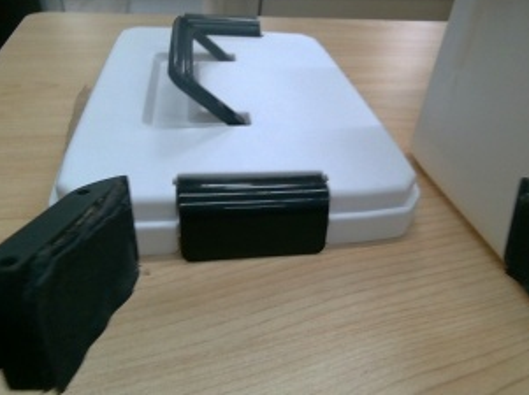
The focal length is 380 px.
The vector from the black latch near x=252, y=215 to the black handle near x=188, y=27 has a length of 157 mm.
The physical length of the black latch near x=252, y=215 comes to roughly 65 mm.
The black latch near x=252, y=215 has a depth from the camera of 166 mm.
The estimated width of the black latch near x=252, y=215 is 36 mm.
